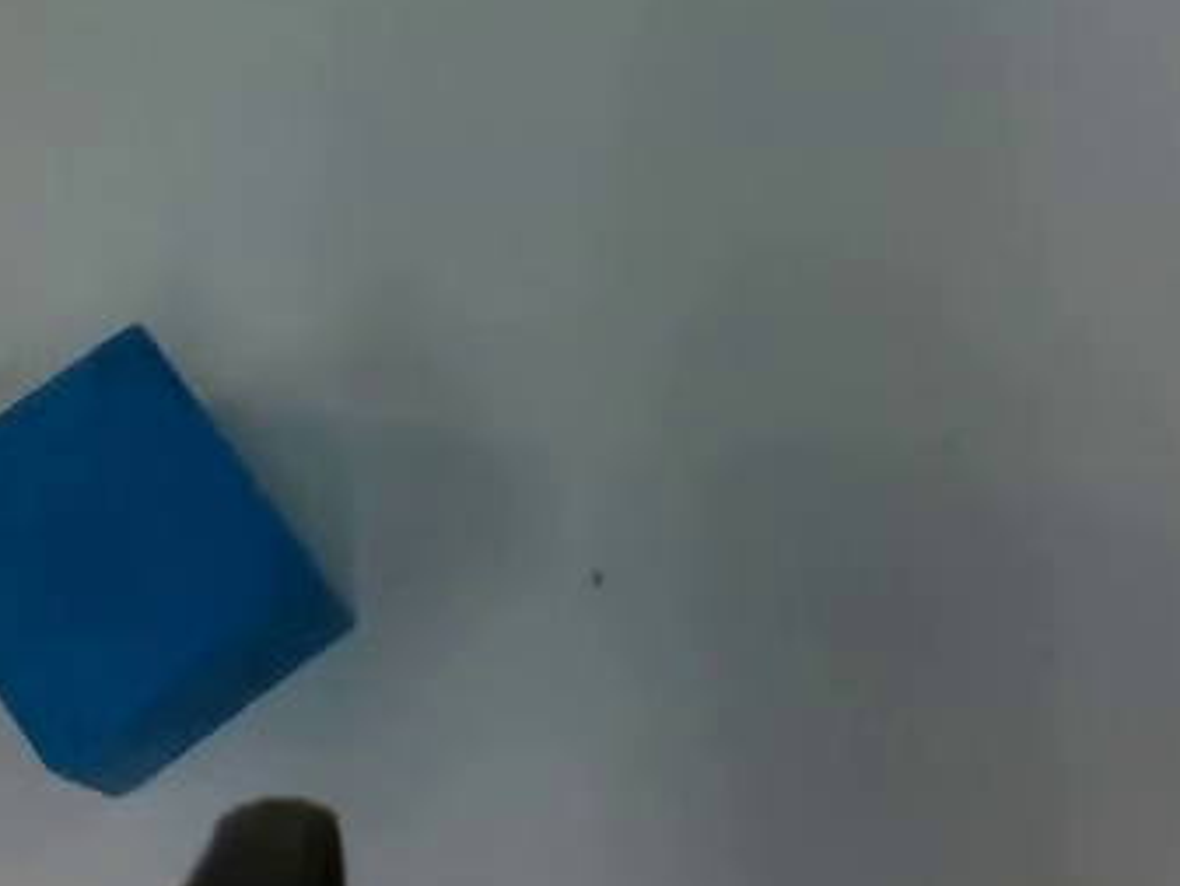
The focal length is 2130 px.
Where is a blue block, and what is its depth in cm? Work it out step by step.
Location: (92, 541)
Opposite edges: (4, 415), (222, 720)
Size in pixels = sqrt((222 - 4)^2 + (720 - 415)^2) = 375 px
True size ≈ 6.0 cm
Depth = focal length * true size / size in pixels = 2130 * 6.0 / 375 = 34.1 cm
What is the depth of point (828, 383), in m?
0.364
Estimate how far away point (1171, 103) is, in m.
0.373
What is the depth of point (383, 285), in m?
0.374
